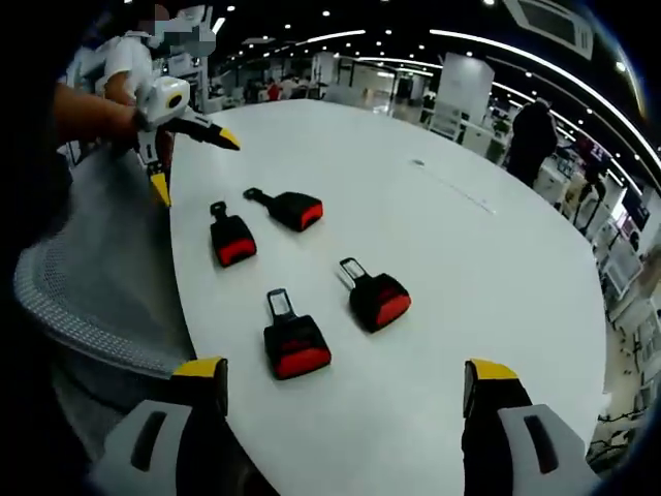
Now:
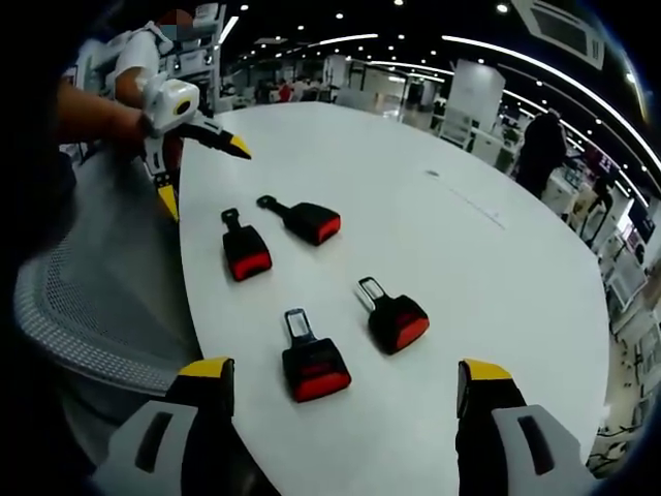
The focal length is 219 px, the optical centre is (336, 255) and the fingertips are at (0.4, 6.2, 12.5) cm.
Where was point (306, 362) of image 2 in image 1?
[286, 338]
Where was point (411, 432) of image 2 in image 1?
[396, 410]
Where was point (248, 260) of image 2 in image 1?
[233, 246]
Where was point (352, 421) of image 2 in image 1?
[335, 399]
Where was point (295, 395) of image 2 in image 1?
[277, 372]
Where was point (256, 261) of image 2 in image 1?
[241, 247]
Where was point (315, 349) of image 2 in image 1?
[295, 326]
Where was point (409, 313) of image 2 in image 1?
[390, 291]
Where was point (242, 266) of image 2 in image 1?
[228, 251]
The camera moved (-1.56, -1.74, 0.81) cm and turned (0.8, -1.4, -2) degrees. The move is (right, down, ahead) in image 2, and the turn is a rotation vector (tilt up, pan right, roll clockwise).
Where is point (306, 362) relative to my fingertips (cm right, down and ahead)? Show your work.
Same point in image 1: (286, 338)
Lens distortion: too large to triangulate
Estimated depth ≈ 16.2 cm
Right of the camera ≈ -2.5 cm
Down from the camera ≈ 8.7 cm
Offset = (right, down, depth) − fingertips = (-2.5, 8.7, 16.2) − (0.4, 6.2, 12.5) = (-2.9, 2.5, 3.7) cm
Between the fingers? no
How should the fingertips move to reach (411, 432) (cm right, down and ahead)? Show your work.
Same point in image 1: (396, 410)
Lens distortion: too large to triangulate
Estimated depth ≈ 14.1 cm
Right of the camera ≈ 6.8 cm
Down from the camera ≈ 15.9 cm
Offset = (right, down, depth) − fingertips = (6.8, 15.9, 14.1) − (0.4, 6.2, 12.5) = (6.4, 9.7, 1.6) cm
Between the fingers? no
